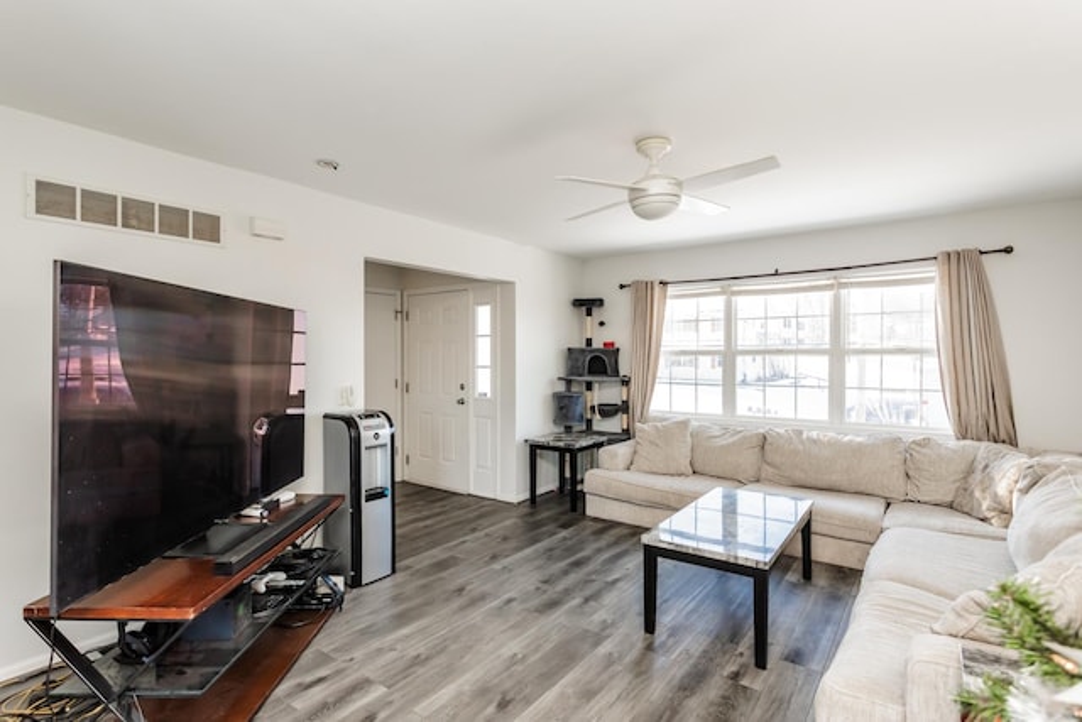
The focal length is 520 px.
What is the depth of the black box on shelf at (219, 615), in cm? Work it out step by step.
Edge pixels: (185, 639), (251, 591)
Actual size ≈ 32.6 cm
Apparent size = √((251 − 185)² + (639 − 591)²) = 82 px
Depth = focal length × actual size ÷ apparent size = 520 × 32.6 ÷ 82 = 206.7 cm
